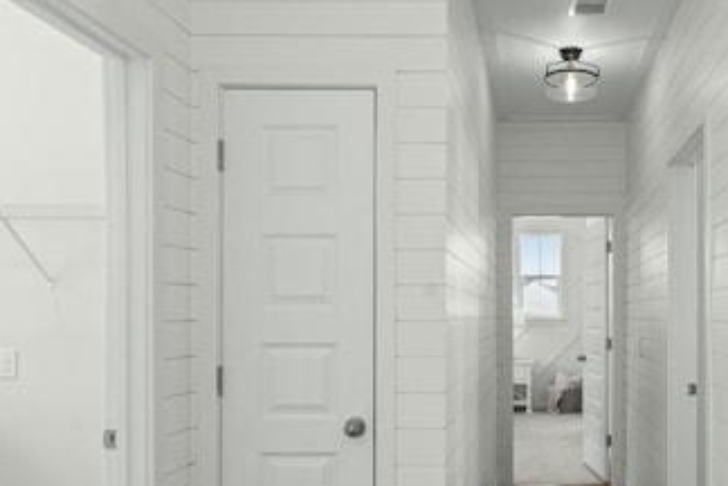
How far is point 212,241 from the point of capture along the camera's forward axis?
288 cm

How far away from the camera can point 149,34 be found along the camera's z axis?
2.69m

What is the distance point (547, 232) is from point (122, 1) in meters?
8.98

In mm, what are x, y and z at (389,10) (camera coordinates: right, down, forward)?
(98, -756, 2877)

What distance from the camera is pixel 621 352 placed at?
19.3 feet

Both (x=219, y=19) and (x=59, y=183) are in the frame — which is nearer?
(x=219, y=19)

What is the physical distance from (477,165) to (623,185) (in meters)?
2.33

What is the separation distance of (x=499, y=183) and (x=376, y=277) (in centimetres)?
361

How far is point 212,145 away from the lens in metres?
2.91

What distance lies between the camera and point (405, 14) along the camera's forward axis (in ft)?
9.40

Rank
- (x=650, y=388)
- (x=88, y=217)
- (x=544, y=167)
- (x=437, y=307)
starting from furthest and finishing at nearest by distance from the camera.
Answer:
1. (x=544, y=167)
2. (x=650, y=388)
3. (x=88, y=217)
4. (x=437, y=307)

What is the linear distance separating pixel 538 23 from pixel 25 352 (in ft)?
9.21

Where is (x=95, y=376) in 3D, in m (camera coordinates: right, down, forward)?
(-1.08, 0.56, 3.62)

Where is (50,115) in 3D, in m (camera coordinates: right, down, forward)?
(-1.26, -0.50, 3.78)

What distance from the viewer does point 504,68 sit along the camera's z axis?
5.09 metres

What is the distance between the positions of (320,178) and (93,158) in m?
1.28

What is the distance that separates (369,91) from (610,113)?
141 inches

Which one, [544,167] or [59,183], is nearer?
[59,183]

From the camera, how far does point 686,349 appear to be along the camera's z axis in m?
4.03

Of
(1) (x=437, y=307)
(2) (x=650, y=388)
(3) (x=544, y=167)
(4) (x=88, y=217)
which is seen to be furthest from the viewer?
(3) (x=544, y=167)

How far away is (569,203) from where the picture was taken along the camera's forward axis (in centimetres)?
608

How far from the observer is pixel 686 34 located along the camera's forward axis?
370 cm

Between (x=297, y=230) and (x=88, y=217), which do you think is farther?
(x=88, y=217)
